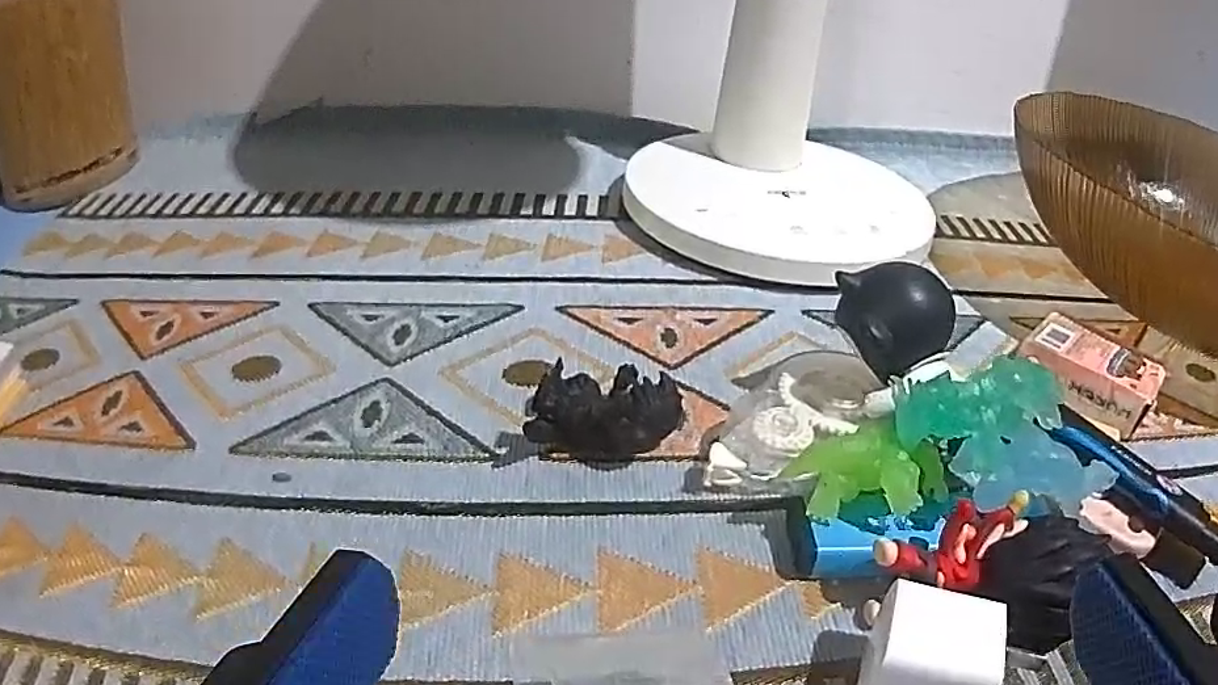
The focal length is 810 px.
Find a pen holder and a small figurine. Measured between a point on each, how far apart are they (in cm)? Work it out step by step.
Pen holder: at (55, 97), depth ≈ 29.9 cm
Small figurine: at (574, 417), depth ≈ 23.0 cm
Difference in the image plane ≈ 34.0 cm
Depth difference = 29.9 - 23.0 = 6.9 cm
Distance = √(difference in the image plane² + depth difference²) = √(34.0² + 6.9²) = 34.7 cm
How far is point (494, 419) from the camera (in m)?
0.25
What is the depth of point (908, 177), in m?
0.48
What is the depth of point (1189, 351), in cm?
35.4
